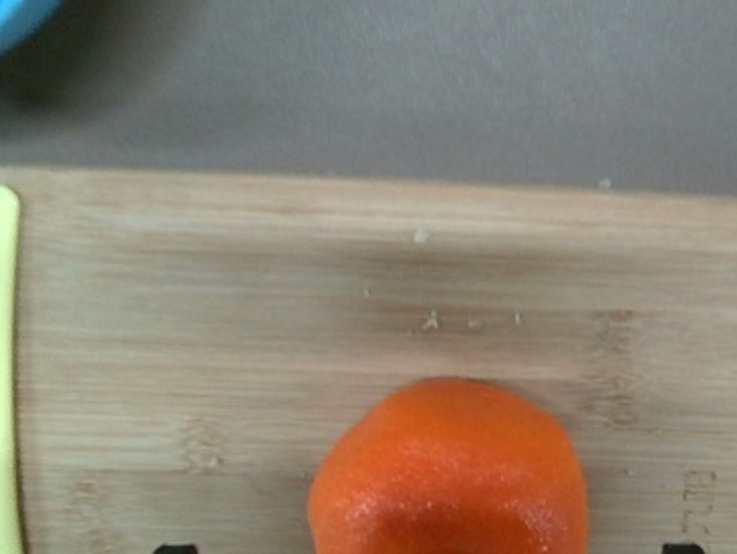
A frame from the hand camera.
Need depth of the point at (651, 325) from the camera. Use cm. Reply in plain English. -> Measured from the camera, the point at (651, 325) is 22 cm away.
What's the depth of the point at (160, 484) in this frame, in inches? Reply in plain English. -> From where the picture was taken, the point at (160, 484) is about 10 in away.
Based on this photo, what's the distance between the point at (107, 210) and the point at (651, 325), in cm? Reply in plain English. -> A straight line from the point at (107, 210) to the point at (651, 325) would be 16 cm long.
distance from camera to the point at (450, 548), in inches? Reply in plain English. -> The camera sees the point at (450, 548) at a depth of 7 in.
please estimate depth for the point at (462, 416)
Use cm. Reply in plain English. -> The distance from the camera to the point at (462, 416) is 20 cm.
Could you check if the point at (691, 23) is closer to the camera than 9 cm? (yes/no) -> no
